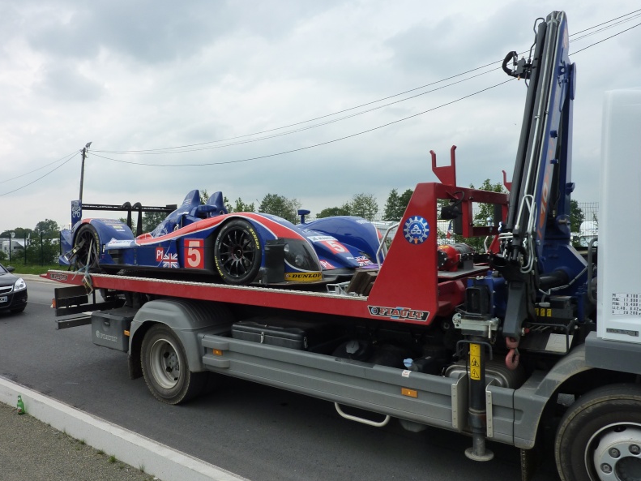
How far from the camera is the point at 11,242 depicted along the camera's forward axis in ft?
118

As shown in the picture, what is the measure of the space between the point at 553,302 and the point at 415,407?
1215mm

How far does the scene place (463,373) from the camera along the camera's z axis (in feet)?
11.9

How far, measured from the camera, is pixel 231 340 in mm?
4948

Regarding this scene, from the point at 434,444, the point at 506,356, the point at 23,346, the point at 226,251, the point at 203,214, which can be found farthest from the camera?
the point at 23,346

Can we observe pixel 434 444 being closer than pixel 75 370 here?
Yes

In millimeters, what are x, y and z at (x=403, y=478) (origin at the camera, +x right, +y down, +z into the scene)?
(617, 1780, 3871)

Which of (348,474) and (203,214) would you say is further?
(203,214)

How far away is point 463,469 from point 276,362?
5.71ft

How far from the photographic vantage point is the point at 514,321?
3384 mm

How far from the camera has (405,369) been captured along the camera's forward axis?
392 centimetres

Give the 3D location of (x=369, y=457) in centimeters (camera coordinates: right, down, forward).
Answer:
(40, 178, 424)

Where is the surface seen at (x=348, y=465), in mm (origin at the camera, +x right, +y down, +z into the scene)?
(219, 1790, 4118)

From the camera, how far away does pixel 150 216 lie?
8.59 m

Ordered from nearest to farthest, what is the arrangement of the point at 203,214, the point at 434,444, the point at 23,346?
the point at 434,444, the point at 203,214, the point at 23,346

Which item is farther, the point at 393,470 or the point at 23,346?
the point at 23,346

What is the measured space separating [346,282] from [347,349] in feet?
3.12

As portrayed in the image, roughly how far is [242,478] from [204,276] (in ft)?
9.19

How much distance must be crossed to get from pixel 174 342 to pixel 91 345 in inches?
157

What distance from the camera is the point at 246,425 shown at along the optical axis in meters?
5.02

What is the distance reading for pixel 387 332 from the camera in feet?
15.0

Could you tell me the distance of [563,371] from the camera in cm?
321

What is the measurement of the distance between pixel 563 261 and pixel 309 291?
2.20 m
